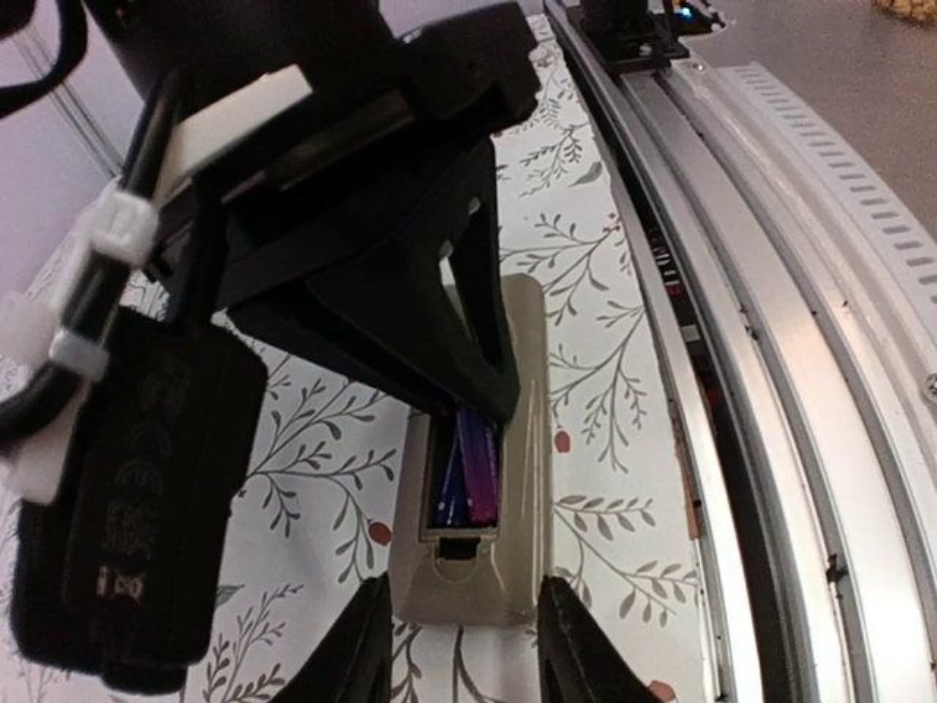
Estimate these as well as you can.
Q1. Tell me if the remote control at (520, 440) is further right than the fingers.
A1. Yes

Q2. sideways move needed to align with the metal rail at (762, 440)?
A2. Right by 3.8 in

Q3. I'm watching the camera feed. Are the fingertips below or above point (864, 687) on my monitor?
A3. Above

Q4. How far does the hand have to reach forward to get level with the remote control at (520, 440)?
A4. 2.3 in

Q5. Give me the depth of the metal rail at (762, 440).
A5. 5.6 in

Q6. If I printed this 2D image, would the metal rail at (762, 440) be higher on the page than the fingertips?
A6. Yes

